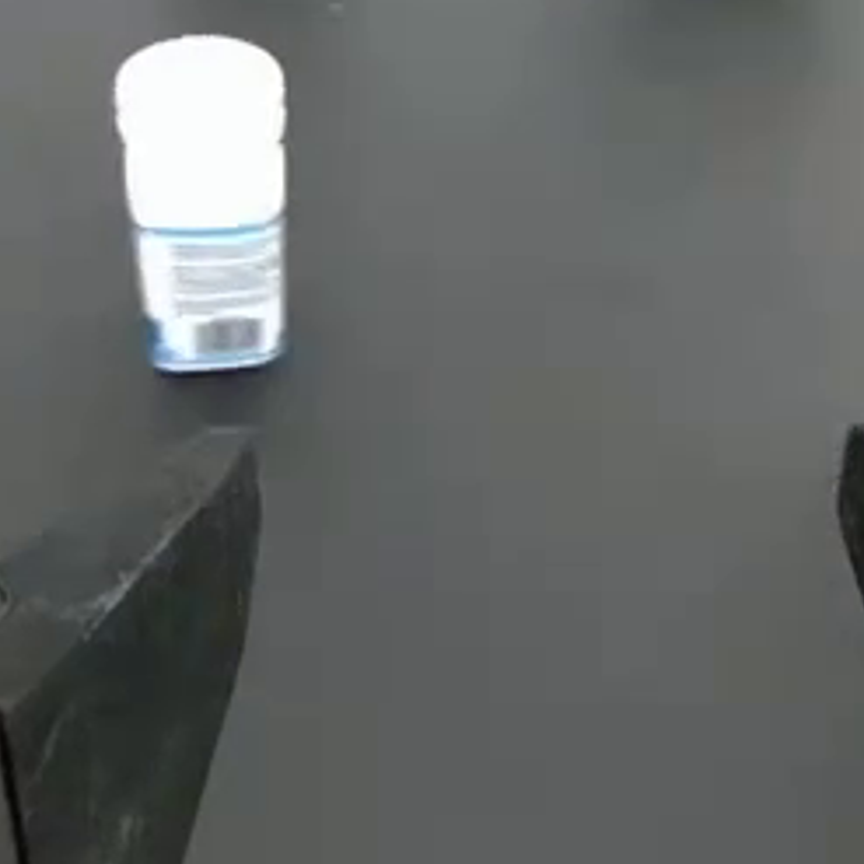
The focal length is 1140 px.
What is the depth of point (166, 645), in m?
0.08
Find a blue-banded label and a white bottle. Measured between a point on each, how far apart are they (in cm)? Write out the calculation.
Blue-banded label: pixel (211, 271), depth ≈ 29.5 cm
White bottle: pixel (197, 82), depth ≈ 27.9 cm
Offset in the image plane ≈ 4.6 cm
Depth offset = 29.5 - 27.9 = 1.6 cm
Total distance = sqrt(offset in the image plane^2 + depth offset^2) = sqrt(4.6^2 + 1.6^2) = 4.9 cm
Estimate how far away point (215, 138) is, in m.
0.28
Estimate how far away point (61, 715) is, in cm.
6.4
